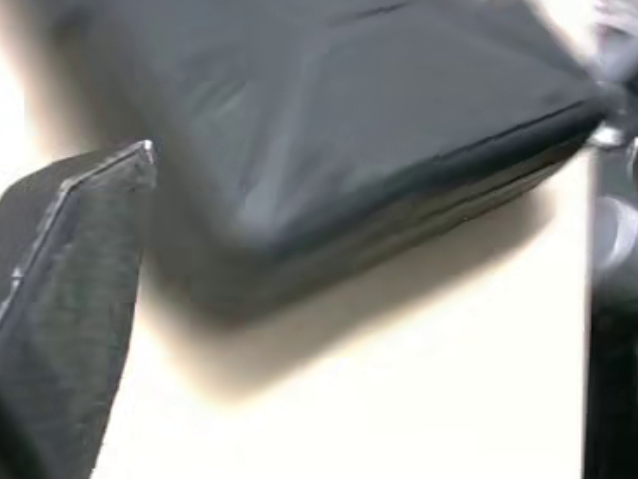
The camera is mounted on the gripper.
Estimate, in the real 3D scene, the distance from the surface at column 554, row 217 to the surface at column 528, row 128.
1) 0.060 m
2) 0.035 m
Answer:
1
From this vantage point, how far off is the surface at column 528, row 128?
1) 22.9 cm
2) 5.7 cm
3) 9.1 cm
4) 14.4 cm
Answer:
1
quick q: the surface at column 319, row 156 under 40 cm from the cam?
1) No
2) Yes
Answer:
2
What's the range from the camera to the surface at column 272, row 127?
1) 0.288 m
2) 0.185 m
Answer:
2
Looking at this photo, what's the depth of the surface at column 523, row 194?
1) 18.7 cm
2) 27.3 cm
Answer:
2
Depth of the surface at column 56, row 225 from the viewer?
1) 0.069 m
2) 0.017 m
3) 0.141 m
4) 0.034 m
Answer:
1
